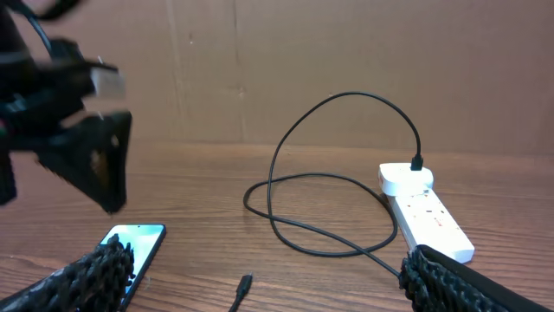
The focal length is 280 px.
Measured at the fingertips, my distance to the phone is 32.3 centimetres.
